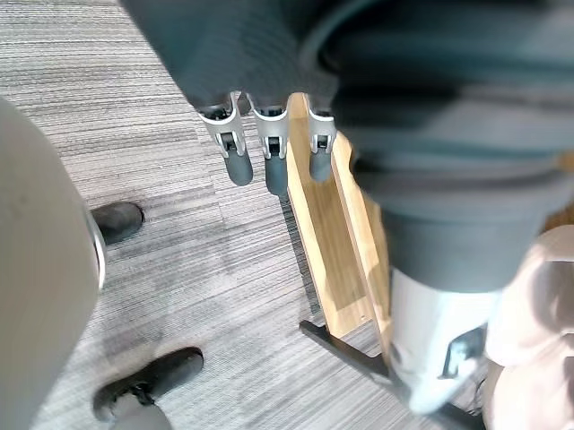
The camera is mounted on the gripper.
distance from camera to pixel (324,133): 14.5 cm
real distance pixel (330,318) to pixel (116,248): 42.9 cm
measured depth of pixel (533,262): 22.9 cm
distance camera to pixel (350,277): 58.7 cm
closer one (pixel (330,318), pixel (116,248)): pixel (116,248)
